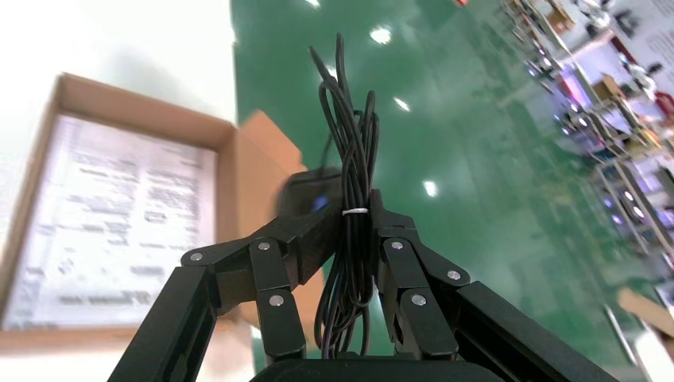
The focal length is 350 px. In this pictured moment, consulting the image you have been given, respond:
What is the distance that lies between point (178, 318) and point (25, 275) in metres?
0.29

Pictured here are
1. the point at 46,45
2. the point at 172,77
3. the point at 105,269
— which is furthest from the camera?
the point at 172,77

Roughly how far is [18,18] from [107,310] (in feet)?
1.06

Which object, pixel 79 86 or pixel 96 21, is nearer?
pixel 79 86

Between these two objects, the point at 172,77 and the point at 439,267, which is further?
the point at 172,77

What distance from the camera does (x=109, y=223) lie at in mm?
329

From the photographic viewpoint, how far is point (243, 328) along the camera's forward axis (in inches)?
14.01

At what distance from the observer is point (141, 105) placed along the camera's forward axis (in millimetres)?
360

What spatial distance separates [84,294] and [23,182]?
116 millimetres

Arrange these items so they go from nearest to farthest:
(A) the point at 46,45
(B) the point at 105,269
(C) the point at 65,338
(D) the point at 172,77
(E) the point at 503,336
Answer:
(E) the point at 503,336 < (C) the point at 65,338 < (B) the point at 105,269 < (A) the point at 46,45 < (D) the point at 172,77

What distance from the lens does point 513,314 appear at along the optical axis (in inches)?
3.35

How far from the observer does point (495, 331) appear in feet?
0.27

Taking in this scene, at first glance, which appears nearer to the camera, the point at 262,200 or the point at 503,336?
the point at 503,336

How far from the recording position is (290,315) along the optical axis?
84 mm

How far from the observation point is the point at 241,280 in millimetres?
106

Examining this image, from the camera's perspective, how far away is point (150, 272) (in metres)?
0.33

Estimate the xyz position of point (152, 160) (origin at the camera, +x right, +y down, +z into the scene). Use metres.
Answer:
(-0.205, -0.038, 0.379)

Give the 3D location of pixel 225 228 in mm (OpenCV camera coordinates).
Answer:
(-124, 37, 379)

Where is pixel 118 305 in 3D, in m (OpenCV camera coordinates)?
(-0.196, 0.099, 0.305)

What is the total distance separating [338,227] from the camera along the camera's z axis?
148 mm

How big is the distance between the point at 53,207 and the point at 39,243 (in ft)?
0.11

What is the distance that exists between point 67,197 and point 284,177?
247 mm

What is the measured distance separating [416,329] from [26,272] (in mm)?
338
